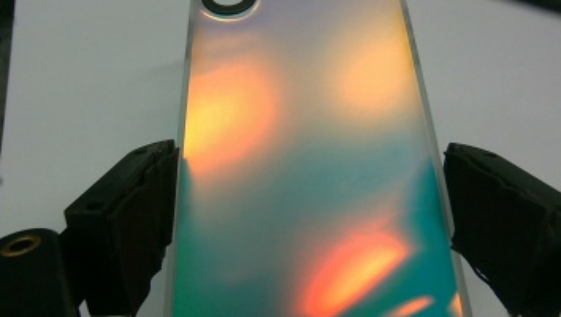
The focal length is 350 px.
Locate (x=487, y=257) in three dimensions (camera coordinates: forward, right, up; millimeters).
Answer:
(75, 45, -22)

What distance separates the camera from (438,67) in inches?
7.68

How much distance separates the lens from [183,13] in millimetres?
225

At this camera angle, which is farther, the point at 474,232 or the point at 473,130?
the point at 473,130

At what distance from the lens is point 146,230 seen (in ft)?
0.25

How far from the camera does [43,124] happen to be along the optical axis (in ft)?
0.62

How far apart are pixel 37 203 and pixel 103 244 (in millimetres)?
137

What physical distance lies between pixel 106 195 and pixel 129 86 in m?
0.15

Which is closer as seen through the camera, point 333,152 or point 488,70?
point 333,152

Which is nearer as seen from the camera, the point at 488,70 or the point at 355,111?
the point at 355,111

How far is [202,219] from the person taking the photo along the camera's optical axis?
81 mm

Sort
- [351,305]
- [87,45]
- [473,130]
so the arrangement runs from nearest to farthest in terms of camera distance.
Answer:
1. [351,305]
2. [473,130]
3. [87,45]

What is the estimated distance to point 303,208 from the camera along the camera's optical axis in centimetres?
8.0

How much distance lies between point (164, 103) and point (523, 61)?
0.20m

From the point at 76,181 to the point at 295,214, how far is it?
142mm

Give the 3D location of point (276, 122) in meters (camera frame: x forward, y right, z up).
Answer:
(0.087, -0.001, 0.009)

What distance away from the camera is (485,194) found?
75 mm

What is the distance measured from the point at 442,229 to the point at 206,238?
0.05 metres

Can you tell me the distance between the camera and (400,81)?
0.09 m

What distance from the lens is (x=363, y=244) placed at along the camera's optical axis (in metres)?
0.08

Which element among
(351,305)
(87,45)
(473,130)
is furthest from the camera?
(87,45)

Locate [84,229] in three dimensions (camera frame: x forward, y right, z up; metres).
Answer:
(0.064, -0.036, -0.013)

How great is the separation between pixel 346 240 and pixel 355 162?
0.02 metres
